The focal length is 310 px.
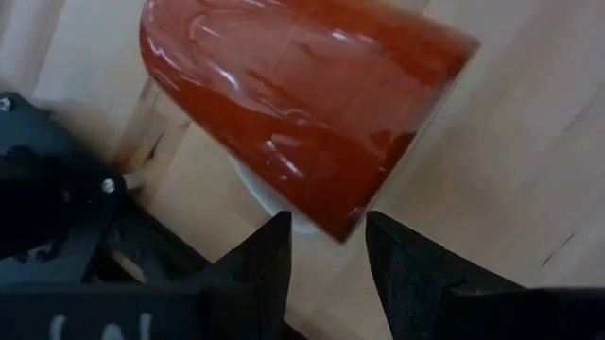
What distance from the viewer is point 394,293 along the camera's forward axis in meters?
0.08

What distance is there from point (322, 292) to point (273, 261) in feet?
0.48

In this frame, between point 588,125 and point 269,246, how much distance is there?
0.17 m

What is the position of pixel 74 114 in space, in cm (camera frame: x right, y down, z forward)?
(-18.1, -4.6, 23.8)

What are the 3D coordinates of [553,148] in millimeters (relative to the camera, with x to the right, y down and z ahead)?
(130, -13, 158)

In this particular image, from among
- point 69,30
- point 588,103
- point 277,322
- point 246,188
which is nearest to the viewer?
point 277,322

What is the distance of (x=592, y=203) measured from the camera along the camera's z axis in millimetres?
157

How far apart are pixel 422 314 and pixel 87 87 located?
10.62 inches

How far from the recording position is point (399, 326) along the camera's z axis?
0.259 ft

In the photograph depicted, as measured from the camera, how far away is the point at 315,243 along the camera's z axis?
19.9 centimetres

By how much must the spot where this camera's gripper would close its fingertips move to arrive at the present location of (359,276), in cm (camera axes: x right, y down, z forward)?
(2.5, 4.7, 8.5)

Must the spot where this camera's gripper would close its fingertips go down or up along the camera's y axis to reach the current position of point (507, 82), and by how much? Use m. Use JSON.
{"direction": "up", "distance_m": 0.067}

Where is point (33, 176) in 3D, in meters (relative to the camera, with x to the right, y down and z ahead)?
(-0.182, 0.002, 0.204)

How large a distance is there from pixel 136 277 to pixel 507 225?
251 mm

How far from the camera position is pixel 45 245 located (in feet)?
0.71

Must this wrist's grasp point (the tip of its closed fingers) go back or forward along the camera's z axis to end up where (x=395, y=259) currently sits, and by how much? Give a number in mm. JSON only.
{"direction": "back", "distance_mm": 31}

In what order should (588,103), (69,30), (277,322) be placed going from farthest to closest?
(69,30) > (588,103) > (277,322)

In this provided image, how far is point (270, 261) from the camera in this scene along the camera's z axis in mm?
68

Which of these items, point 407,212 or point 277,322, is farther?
point 407,212

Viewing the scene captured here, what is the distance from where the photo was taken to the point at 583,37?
0.487 ft

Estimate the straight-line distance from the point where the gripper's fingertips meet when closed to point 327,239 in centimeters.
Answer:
9.0

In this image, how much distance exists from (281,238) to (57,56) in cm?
26.4

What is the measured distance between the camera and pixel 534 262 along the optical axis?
167 mm

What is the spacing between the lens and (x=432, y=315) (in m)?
0.06

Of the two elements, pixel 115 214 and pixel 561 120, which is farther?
pixel 115 214

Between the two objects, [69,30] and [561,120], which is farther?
[69,30]

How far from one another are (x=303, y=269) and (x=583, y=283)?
0.511ft
